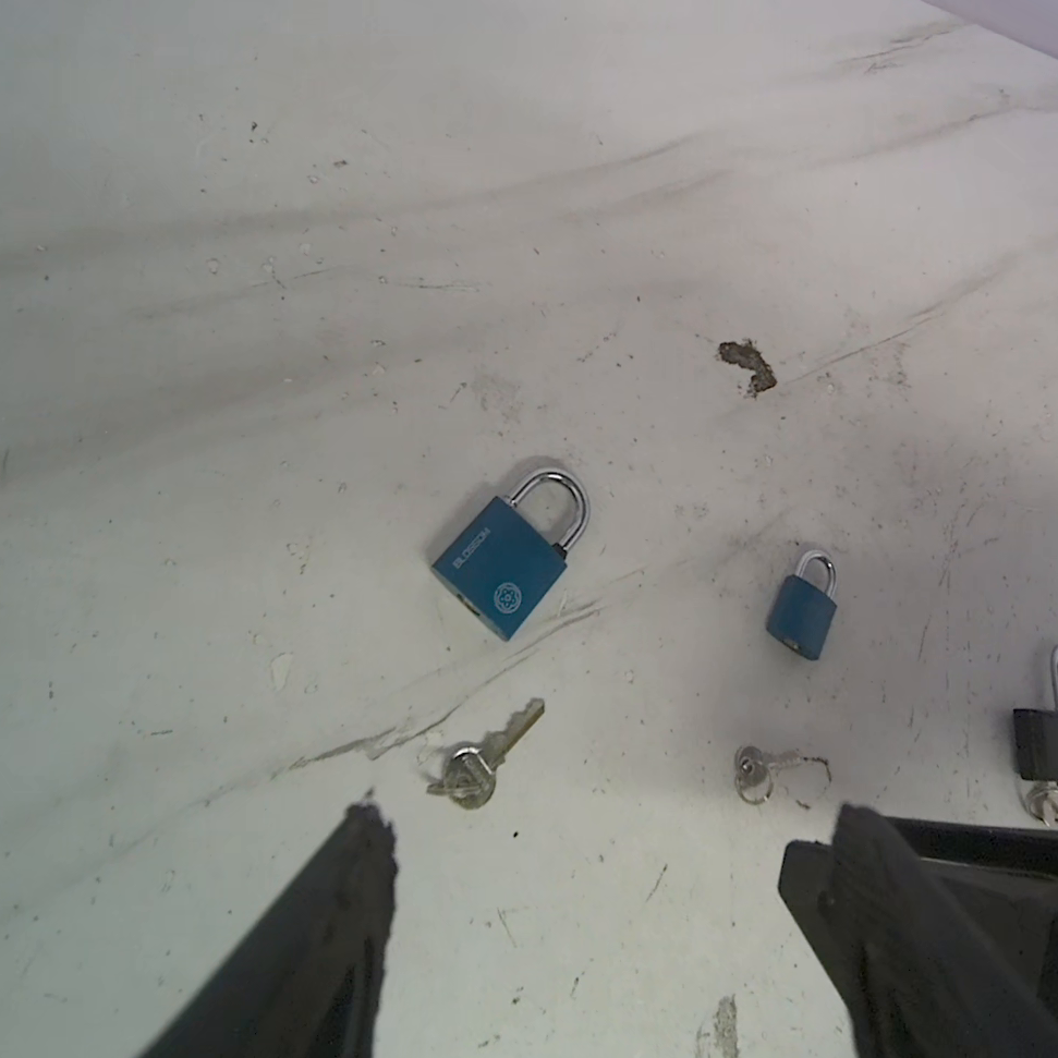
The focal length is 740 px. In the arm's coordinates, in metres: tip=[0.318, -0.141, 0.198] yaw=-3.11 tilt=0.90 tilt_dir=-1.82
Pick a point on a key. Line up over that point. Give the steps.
Key: pixel (471, 763)
Spot straight below the gripper: (440, 795)
Error right in the image ≈ 0.010 m
Error up in the image ≈ 0.010 m
Image right, in the arm's axes = (cos(yaw), sin(yaw)) = (cos(-3.11), sin(-3.11)) = (-1.000, -0.032)
Image up, in the arm's axes = (-sin(yaw), cos(yaw)) = (0.032, -1.000)
Move = error right · image right + error up · image up = 0.010 · (-1.000, -0.032) + 0.010 · (0.032, -1.000) = (-0.010, -0.010) m
New position = tip + move = (0.318, -0.141) + (-0.010, -0.010) = (0.308, -0.151) m
Length of the move = √((-0.010)² + (-0.010)²) = 0.014 m
Lined up before the move (within 0.02 m)? 0.014 < 0.02, so yes
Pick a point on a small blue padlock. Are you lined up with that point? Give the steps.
Small blue padlock: pixel (805, 604)
Spot straight below the gripper: (440, 795)
Error right in the image ≈ 0.144 m
Error up in the image ≈ 0.066 m
Image right, in the arm's axes = (cos(yaw), sin(yaw)) = (cos(-3.11), sin(-3.11)) = (-1.000, -0.032)
Image up, in the arm's axes = (-sin(yaw), cos(yaw)) = (0.032, -1.000)
Move = error right · image right + error up · image up = 0.144 · (-1.000, -0.032) + 0.066 · (0.032, -1.000) = (-0.142, -0.071) m
New position = tip + move = (0.318, -0.141) + (-0.142, -0.071) = (0.176, -0.212) m
Length of the move = √((-0.142)² + (-0.071)²) = 0.159 m
Lined up (within 0.02 m)? 0.159 ≥ 0.02, so no
